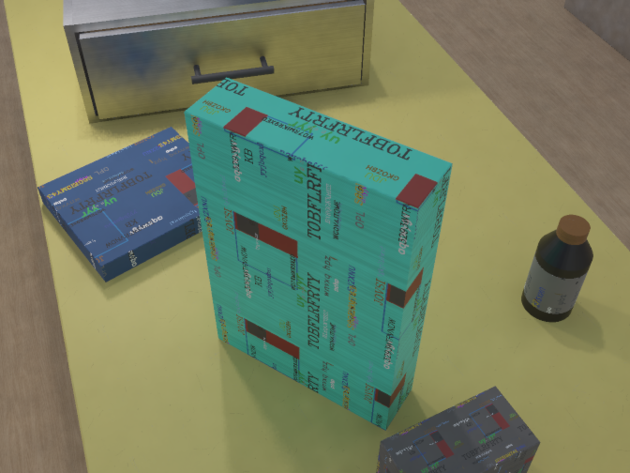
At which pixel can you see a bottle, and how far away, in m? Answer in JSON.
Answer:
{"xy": [558, 270], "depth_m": 0.754}

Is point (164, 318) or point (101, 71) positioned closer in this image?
point (164, 318)

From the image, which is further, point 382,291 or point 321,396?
point 321,396

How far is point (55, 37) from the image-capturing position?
121.0 centimetres

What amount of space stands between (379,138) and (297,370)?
28.5 centimetres

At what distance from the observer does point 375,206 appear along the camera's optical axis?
52.5cm

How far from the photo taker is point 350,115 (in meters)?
1.064

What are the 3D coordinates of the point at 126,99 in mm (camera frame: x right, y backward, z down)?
(-262, -1023, -190)

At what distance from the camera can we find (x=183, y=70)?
3.320 ft

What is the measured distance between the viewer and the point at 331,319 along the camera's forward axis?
0.648 meters

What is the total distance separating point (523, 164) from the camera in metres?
0.992

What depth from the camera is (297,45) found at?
102.5cm

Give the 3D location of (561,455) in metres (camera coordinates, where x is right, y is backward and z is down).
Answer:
(0.231, -0.703, 0.206)

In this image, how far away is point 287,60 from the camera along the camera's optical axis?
3.408ft

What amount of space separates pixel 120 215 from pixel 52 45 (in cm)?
46.2

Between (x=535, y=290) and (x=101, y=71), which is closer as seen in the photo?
(x=535, y=290)

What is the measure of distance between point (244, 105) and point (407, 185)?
151mm

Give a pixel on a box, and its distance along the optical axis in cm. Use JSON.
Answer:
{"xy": [317, 243], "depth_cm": 59.0}

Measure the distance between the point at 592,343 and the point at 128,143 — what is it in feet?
2.110
